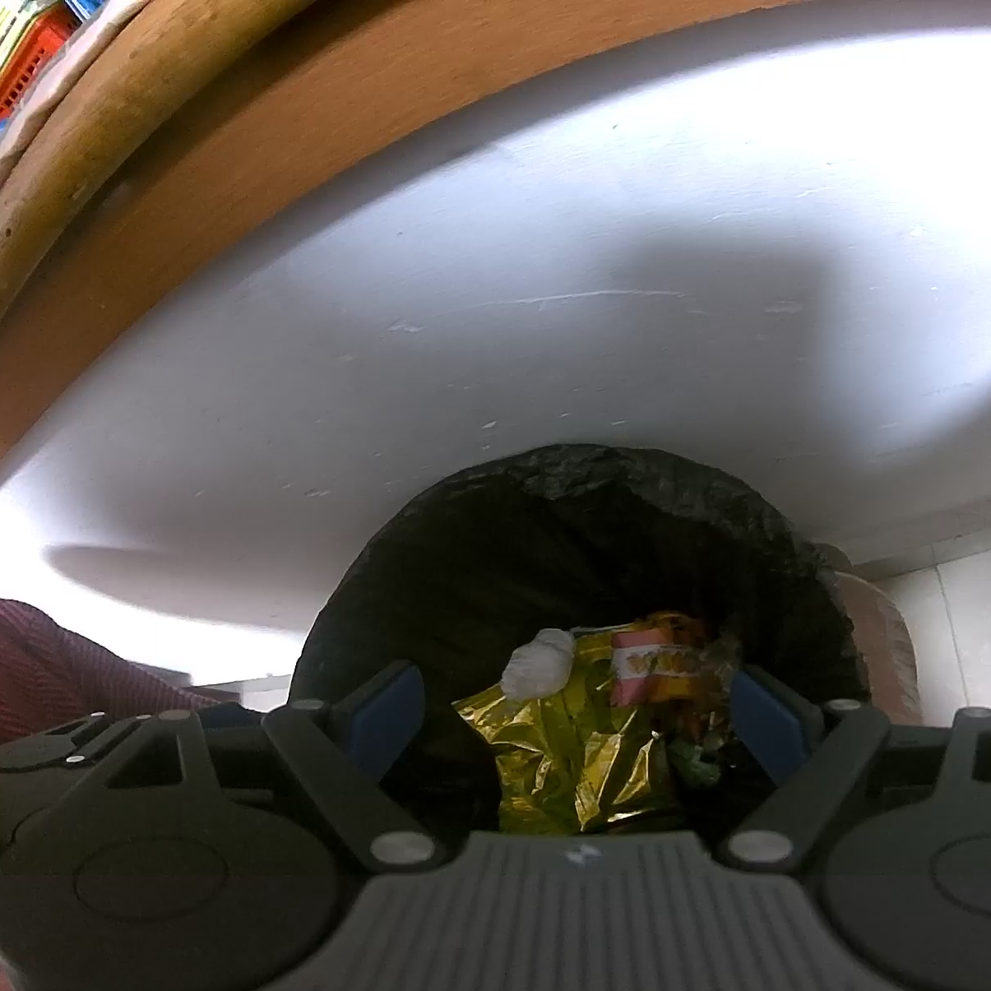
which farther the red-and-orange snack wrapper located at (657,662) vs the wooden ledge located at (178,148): The red-and-orange snack wrapper.
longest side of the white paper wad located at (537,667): 2.1 in.
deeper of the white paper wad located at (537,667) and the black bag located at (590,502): The white paper wad.
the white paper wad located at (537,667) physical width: 1.4 in.
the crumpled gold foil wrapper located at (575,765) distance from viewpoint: 13.5 in.
